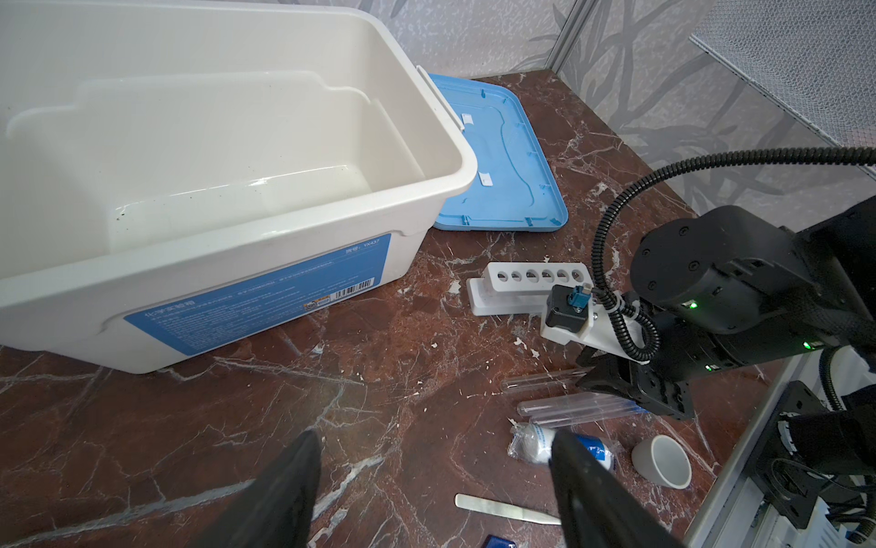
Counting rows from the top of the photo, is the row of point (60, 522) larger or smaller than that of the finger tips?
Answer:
larger
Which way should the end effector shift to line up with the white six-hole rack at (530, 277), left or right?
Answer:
right
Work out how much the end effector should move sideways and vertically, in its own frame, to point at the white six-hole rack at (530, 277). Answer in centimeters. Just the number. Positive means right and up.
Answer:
11.9, -8.6
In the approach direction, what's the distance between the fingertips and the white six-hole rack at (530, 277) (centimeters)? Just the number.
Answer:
27.1
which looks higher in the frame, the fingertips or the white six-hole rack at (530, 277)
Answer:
the white six-hole rack at (530, 277)
